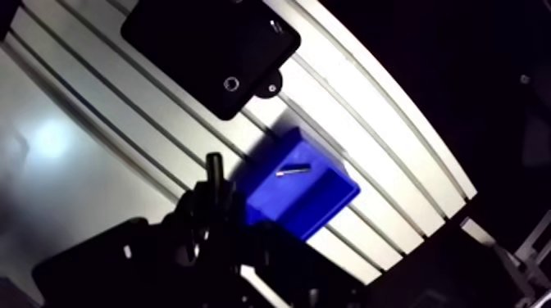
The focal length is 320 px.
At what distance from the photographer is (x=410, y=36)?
39.69 inches

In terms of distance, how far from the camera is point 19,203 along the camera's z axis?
472mm

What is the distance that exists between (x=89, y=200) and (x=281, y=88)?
36.5 cm

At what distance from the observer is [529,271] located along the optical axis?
5.534 feet

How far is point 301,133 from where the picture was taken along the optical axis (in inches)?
15.42

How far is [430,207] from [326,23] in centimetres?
33.4

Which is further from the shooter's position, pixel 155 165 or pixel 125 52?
pixel 155 165

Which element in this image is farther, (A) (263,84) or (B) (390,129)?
(B) (390,129)

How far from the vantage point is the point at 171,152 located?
44.3cm

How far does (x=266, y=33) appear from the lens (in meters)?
0.372

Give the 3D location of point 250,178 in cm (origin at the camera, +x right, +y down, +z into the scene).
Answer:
(-3.0, 2.2, 43.8)

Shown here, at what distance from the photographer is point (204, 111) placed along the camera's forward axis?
418 mm

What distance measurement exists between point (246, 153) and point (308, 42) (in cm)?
17.5

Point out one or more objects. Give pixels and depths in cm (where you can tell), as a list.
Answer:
- small grey bolt (293, 170)
- blue bin (316, 192): 45.4 cm

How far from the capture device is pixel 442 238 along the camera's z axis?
160.1 centimetres

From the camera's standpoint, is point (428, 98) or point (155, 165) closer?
point (155, 165)

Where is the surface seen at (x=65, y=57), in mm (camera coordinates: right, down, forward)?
(-314, -159, 382)

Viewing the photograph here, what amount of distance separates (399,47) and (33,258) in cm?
129.9
